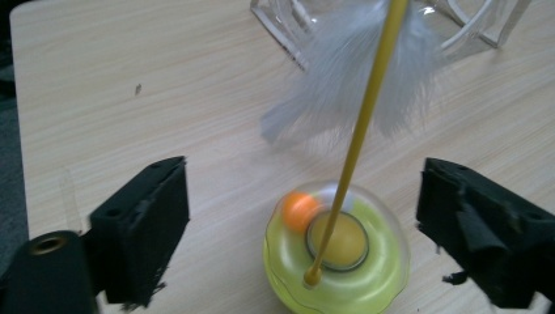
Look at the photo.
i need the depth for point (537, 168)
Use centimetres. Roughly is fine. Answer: Roughly 27 centimetres
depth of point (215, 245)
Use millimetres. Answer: Roughly 218 millimetres
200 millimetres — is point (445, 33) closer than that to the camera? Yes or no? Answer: No
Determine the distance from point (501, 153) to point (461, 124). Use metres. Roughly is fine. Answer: Roughly 0.04 metres
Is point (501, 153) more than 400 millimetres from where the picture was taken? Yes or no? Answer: No
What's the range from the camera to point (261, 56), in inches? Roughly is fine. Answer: Roughly 13 inches
